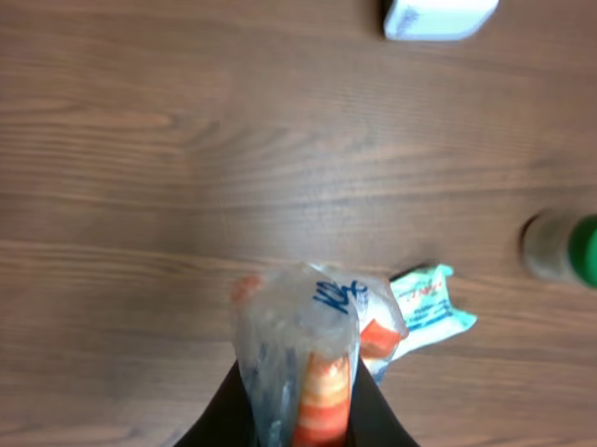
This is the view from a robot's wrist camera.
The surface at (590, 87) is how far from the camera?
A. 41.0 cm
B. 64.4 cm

A

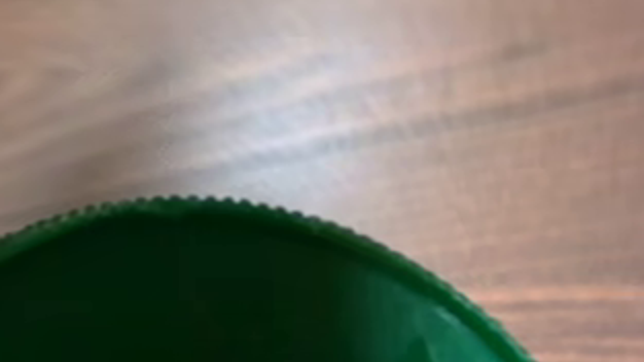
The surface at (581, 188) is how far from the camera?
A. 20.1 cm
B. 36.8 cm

B

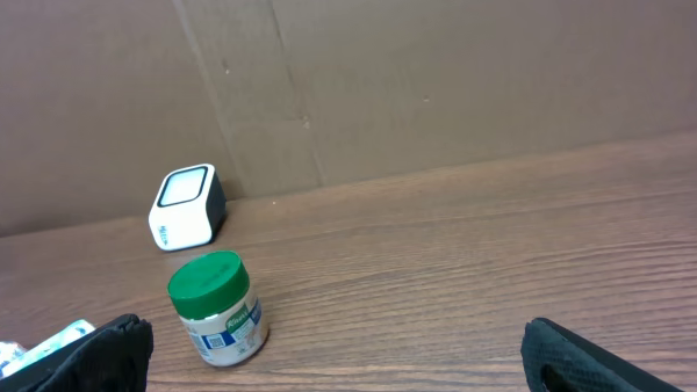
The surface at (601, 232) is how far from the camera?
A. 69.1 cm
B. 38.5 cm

B

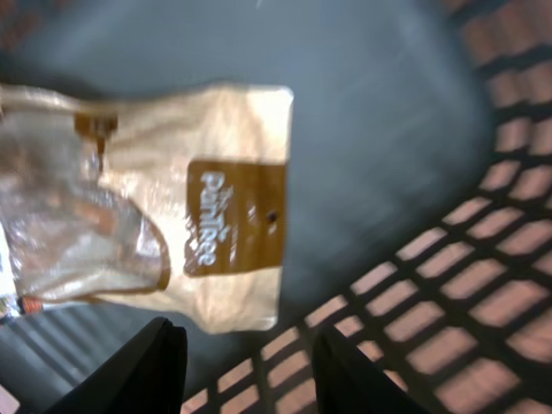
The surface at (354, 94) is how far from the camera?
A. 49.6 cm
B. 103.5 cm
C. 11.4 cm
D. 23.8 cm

D

